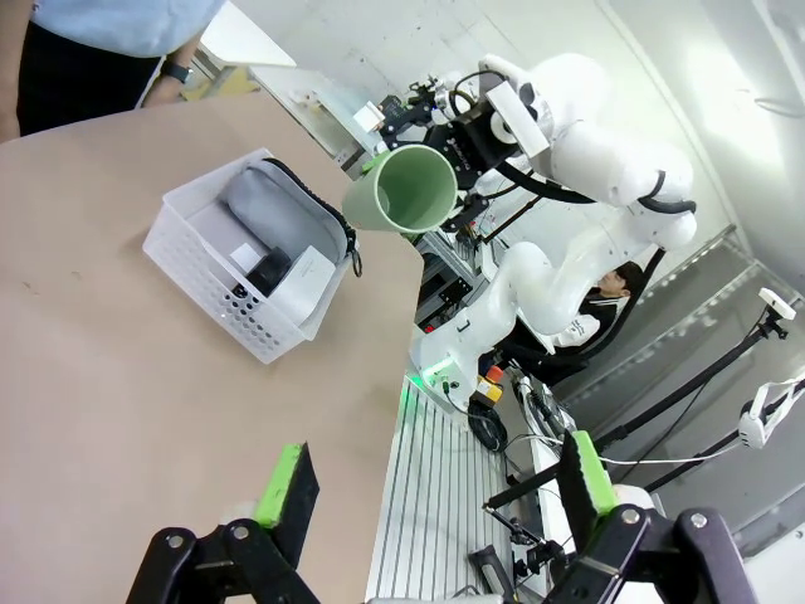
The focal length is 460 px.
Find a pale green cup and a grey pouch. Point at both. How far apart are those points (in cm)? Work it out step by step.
Pale green cup: pixel (406, 194), depth: about 49.4 cm
Grey pouch: pixel (267, 195), depth: about 60.0 cm
Gap across the image: about 19.4 cm
Depth gap = 60.0 - 49.4 = 10.6 cm
Distance = sqrt(gap across the image^2 + depth gap^2) = sqrt(19.4^2 + 10.6^2) = 22.1 cm
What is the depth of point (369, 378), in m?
0.648
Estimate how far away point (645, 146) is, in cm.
50.4
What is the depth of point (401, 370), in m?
0.736
